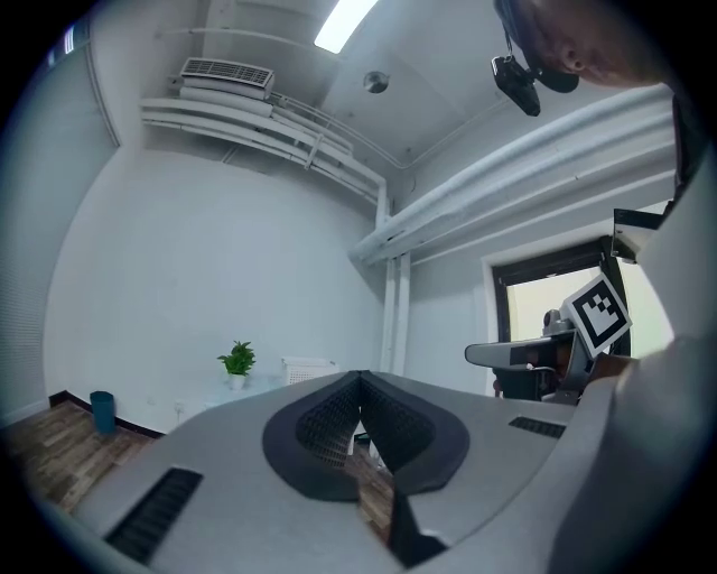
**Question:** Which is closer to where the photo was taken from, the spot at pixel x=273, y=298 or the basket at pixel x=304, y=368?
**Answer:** the basket at pixel x=304, y=368

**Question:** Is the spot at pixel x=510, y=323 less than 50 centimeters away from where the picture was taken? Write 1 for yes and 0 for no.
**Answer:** 0

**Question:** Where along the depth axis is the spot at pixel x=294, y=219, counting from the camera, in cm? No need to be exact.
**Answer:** 158 centimeters

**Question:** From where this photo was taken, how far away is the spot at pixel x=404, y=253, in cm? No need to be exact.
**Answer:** 155 centimeters

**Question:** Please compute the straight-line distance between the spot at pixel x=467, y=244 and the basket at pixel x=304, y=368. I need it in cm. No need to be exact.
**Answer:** 151 centimeters

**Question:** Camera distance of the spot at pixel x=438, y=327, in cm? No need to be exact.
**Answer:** 129 centimeters

